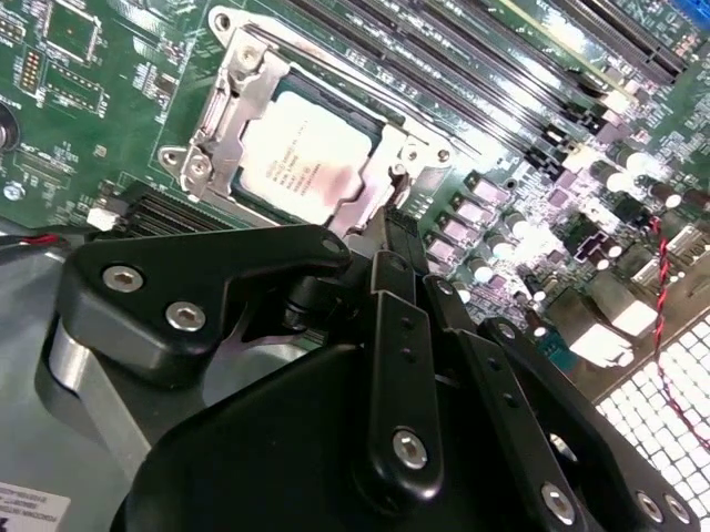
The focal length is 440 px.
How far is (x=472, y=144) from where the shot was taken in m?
0.173

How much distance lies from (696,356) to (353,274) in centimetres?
14.5

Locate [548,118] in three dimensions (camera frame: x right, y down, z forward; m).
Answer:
(0.074, -0.055, 0.166)

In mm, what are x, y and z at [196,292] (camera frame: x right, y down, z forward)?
(-28, 5, 79)

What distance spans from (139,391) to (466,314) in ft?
0.276

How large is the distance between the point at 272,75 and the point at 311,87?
1.4 cm

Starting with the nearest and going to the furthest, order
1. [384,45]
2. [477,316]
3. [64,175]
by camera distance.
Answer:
[384,45], [64,175], [477,316]

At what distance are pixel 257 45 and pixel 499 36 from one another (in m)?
0.084

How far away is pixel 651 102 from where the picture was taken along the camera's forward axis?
0.165 metres

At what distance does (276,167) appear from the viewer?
16.9 centimetres

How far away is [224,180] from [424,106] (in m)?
0.082

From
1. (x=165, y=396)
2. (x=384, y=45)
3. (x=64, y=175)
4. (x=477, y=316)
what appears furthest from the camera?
(x=477, y=316)

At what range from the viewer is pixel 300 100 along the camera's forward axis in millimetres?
156

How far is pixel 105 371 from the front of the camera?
0.070m

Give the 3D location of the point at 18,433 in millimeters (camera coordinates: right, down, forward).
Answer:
(-102, 52, 133)

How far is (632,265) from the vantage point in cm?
19.1

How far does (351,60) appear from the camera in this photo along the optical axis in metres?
0.155

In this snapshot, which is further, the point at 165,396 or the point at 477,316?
the point at 477,316

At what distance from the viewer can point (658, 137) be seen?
172mm

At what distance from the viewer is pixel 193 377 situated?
75mm

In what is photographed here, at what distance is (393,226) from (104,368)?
101 mm

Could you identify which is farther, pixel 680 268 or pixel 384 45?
pixel 680 268
